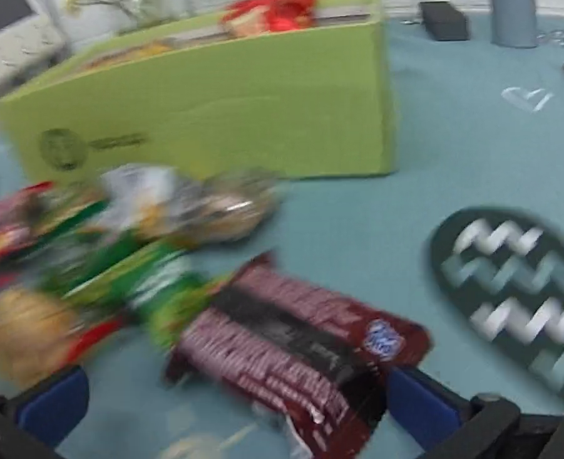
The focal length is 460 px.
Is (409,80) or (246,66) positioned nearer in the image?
(246,66)

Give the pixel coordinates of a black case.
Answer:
(442, 19)

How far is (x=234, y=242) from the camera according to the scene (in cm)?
24.2

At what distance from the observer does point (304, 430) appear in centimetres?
12.8

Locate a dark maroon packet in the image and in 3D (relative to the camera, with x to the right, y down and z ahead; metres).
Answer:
[293,347], at (0.004, 0.037, 0.144)

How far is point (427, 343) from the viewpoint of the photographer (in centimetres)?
14.6

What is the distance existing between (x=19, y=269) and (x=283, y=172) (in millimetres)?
175

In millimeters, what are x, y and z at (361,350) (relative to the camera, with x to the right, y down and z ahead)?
(25, 37, 140)

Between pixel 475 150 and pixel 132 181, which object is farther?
pixel 475 150

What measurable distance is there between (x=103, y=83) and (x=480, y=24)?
539 millimetres

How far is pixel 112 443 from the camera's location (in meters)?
0.153

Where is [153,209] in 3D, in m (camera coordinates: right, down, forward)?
(-0.067, -0.011, 0.239)

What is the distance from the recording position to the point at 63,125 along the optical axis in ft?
0.976

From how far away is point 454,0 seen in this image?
0.642 m

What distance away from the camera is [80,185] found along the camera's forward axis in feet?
0.909

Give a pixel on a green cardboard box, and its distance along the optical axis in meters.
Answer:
(230, 109), 0.265 meters

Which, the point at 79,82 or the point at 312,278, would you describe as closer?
the point at 312,278

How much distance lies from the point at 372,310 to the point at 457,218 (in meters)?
0.101

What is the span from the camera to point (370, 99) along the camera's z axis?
0.242 m

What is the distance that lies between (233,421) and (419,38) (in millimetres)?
528
